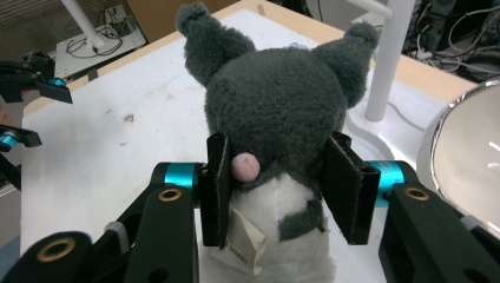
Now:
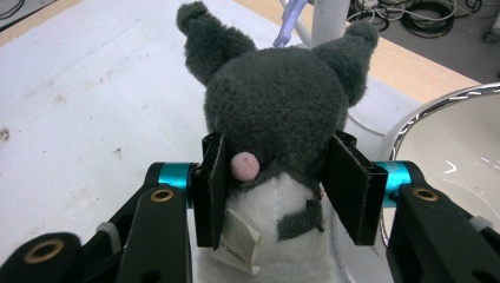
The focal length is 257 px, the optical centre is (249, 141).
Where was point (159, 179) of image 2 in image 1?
on the gripper
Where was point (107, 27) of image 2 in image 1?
hidden
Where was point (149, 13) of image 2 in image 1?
hidden
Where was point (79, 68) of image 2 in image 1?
[184, 78]
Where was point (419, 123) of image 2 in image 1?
[463, 103]
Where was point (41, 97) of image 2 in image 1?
[156, 95]
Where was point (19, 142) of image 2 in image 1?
[140, 123]
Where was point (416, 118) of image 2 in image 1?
[460, 99]
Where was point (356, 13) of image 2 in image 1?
hidden
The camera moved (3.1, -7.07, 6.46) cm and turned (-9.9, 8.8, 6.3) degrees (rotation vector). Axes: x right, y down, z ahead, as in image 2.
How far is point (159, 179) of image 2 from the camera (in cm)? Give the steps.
In image 1: it moves with the camera, so can't triangulate
Estimated depth ≈ 7.8 cm
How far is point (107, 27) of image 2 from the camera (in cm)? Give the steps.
In image 1: hidden, so can't triangulate
Estimated depth ≈ 37.4 cm
